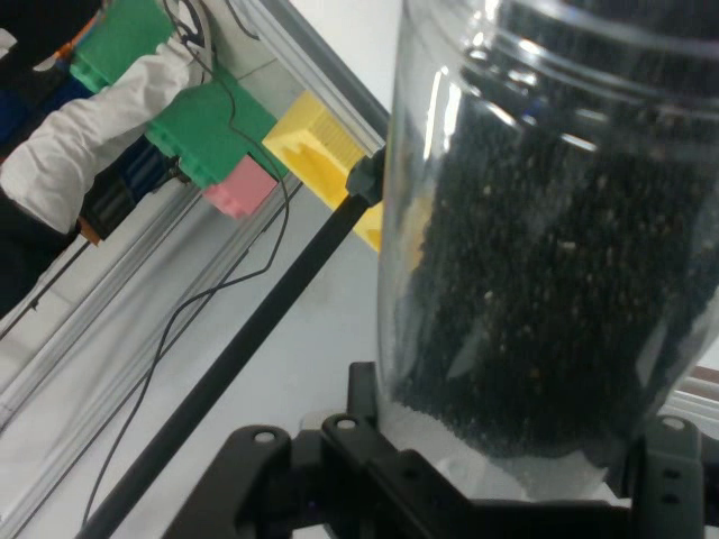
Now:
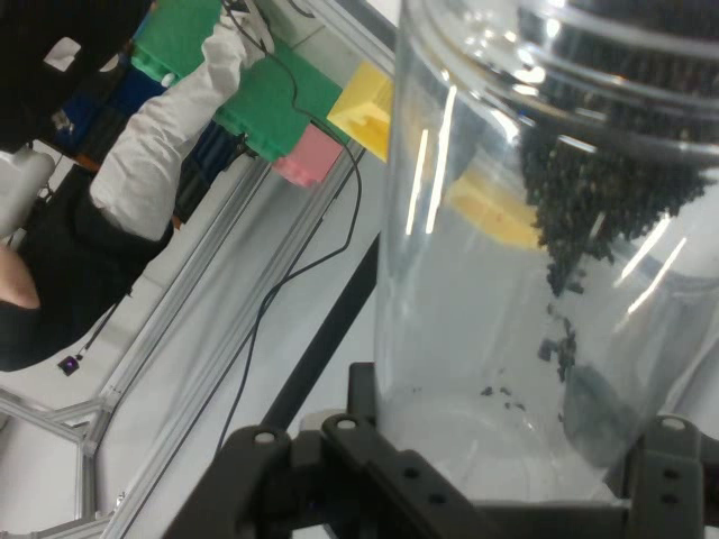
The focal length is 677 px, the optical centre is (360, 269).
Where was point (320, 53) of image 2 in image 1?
[265, 88]
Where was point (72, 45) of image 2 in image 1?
[8, 38]
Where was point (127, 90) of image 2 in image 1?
[61, 97]
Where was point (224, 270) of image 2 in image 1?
[139, 292]
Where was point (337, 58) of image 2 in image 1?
[281, 95]
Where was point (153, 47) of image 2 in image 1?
[94, 58]
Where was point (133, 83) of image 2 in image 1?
[68, 92]
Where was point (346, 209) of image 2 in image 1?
[273, 243]
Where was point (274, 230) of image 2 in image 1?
[198, 257]
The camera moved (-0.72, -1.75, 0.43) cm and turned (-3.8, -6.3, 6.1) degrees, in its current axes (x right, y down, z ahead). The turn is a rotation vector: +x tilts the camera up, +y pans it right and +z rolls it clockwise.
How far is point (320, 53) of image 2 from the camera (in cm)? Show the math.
Same point in image 1: (265, 88)
Lens distortion: small
Corrected for the turn = (265, 88) rotated by (3.8, 6.3, -6.1) degrees = (318, 49)
Disparity in y = 49 - 53 = -4 px, too small to triangulate
Depth by eye: about 221.4 cm
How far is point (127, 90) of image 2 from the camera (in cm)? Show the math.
Same point in image 1: (61, 97)
Lens distortion: small
Corrected for the turn = (61, 97) rotated by (3.8, 6.3, -6.1) degrees = (124, 85)
Disparity in y = 85 - 90 = -5 px, too small to triangulate
Depth by eye: about 257.1 cm
